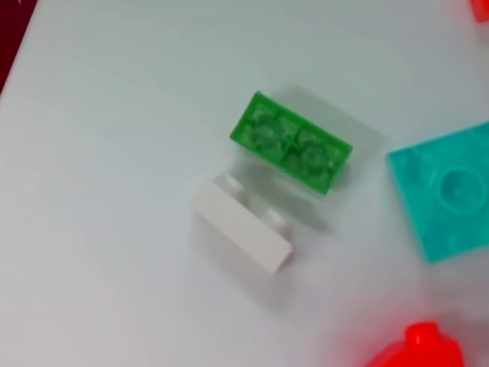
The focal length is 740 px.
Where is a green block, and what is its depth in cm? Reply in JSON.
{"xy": [292, 142], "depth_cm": 20.8}
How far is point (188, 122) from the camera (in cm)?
21.9
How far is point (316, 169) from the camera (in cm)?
20.6
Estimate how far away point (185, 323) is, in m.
0.208
